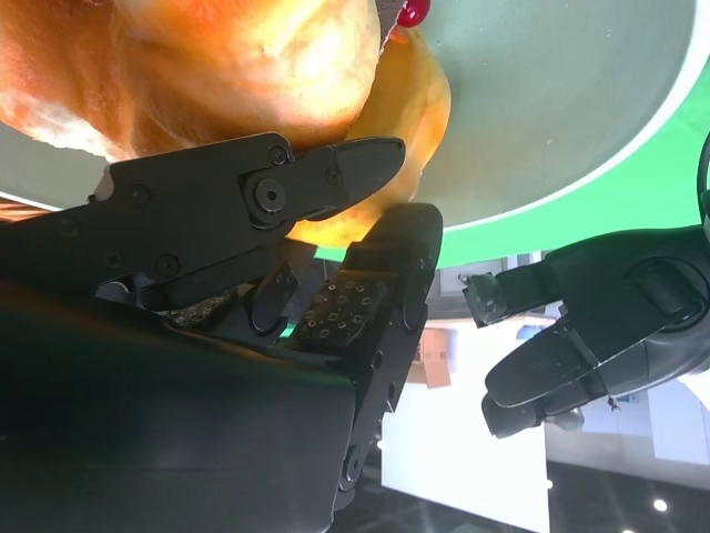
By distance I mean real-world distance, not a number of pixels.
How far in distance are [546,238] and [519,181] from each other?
456mm

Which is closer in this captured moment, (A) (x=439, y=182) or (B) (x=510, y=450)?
(A) (x=439, y=182)

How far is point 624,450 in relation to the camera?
3188 mm

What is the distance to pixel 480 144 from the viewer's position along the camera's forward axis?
18.5 centimetres

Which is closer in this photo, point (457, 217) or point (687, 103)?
point (457, 217)

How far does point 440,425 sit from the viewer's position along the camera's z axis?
8.077ft

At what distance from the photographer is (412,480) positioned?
2.568 m

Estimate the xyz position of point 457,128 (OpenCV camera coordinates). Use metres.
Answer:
(0.044, -0.061, 0.192)

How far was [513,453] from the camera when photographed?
2161 mm

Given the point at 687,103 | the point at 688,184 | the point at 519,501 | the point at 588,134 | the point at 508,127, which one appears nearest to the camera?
the point at 588,134

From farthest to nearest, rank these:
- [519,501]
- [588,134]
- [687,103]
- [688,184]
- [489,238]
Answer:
[519,501]
[489,238]
[688,184]
[687,103]
[588,134]

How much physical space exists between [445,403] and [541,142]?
2478 millimetres

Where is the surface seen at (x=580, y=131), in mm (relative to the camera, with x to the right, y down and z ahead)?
(75, -45, 145)

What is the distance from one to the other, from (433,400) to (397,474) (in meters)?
0.561

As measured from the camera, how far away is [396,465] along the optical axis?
2.658 meters

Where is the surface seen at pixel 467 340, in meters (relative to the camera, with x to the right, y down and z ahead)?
(0.598, 0.417, 2.402)

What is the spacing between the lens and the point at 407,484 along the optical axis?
2.593 m

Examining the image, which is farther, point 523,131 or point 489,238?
point 489,238

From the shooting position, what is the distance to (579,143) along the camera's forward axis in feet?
0.478

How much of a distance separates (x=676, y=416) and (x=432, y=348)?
2054 mm

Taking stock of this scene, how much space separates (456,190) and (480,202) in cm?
1.4

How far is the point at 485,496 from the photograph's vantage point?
223.5cm

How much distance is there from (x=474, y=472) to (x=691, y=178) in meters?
2.283
